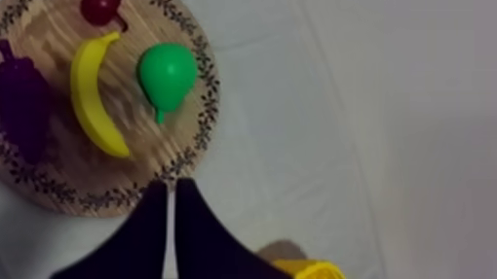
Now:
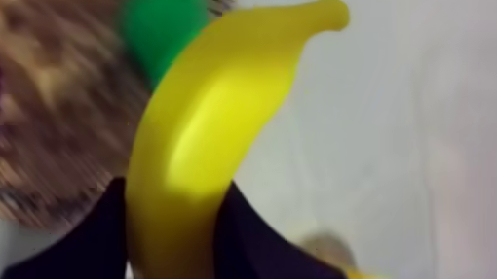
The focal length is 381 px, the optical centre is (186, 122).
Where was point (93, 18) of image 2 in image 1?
[117, 68]
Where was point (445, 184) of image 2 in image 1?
[382, 201]
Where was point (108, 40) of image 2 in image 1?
[129, 85]
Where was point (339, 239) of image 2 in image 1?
[295, 244]
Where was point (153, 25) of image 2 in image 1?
[164, 73]
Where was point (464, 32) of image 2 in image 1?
[385, 79]
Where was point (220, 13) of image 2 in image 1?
[204, 69]
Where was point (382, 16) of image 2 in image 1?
[322, 72]
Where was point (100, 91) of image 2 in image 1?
[121, 119]
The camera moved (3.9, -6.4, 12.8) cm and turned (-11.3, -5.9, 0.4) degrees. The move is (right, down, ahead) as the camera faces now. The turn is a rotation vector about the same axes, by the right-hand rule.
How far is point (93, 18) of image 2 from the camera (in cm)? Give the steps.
Same point in image 1: (117, 68)
Lens distortion: too large to triangulate
Depth ≈ 29.7 cm
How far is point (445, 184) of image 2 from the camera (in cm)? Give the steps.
Same point in image 1: (382, 201)
Lens distortion: too large to triangulate
Depth ≈ 42.5 cm
